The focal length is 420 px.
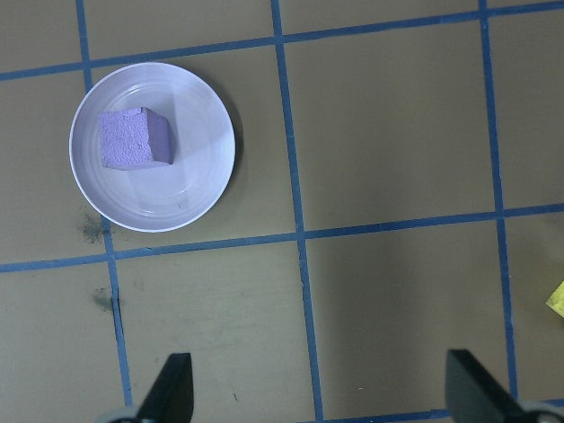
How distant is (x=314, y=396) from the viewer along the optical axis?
0.520 metres

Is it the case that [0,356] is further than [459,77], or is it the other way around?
[0,356]

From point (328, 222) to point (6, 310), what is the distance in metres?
0.428

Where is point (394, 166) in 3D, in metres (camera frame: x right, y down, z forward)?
(0.136, -0.054, 0.500)

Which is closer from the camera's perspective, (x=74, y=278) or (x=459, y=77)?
(x=459, y=77)

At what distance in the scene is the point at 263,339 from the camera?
1.707ft

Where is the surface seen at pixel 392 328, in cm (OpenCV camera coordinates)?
(13.6, 14.3, 51.0)

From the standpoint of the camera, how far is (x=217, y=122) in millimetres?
499

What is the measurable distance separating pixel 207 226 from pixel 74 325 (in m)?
0.215

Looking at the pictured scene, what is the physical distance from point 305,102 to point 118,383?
0.427m

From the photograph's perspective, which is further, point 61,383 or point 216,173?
point 61,383

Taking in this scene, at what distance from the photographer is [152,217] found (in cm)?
50.9

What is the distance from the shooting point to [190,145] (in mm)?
509

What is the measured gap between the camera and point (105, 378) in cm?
53.4

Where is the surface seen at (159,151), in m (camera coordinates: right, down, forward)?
(-0.139, -0.068, 0.471)

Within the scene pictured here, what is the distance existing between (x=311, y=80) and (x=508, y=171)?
26.0 centimetres

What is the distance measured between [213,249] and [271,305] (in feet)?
0.332

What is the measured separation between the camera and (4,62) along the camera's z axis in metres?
0.521

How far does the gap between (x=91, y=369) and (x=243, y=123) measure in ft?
1.212

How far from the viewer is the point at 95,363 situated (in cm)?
53.4

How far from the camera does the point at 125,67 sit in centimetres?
48.8
